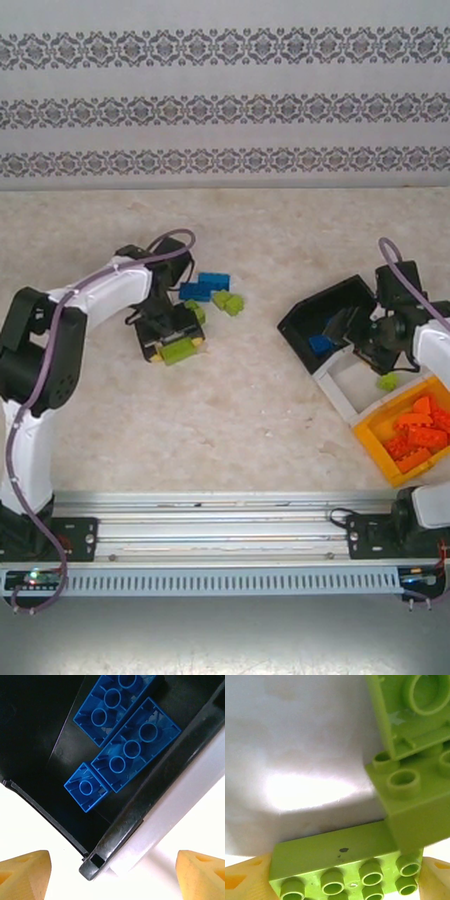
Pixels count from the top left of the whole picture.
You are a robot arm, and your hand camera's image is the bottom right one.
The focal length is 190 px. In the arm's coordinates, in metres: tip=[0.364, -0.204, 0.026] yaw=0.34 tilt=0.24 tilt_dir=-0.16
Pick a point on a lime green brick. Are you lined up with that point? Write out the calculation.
Lime green brick: pixel (342, 867)
Spot straight below the gripper: (350, 865)
Error right in the picture ≈ -0.006 m
Error up in the picture ≈ 0.014 m
Picture right, in the arm's axes = (cos(yaw), sin(yaw)) = (cos(0.34), sin(0.34)) = (0.943, 0.333)
Picture up, in the arm's axes = (-sin(yaw), cos(yaw)) = (-0.333, 0.943)
Move = error right × picture right + error up × picture up = -0.006 × (0.943, 0.333) + 0.014 × (-0.333, 0.943) = (-0.010, 0.011) m
Target = tip + move = (0.364, -0.204) + (-0.010, 0.011) = (0.354, -0.193) m
Length of the move = √((-0.010)² + 0.011²) = 0.015 m
Lined up (within 0.02 m)? 0.015 < 0.02, so yes
